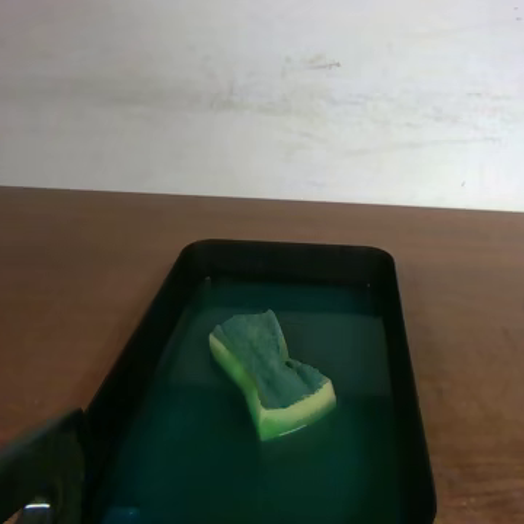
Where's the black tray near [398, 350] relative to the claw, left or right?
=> right
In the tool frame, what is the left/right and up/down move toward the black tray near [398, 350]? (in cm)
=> right by 5 and down by 14
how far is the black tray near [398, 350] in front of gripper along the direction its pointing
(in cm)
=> 21
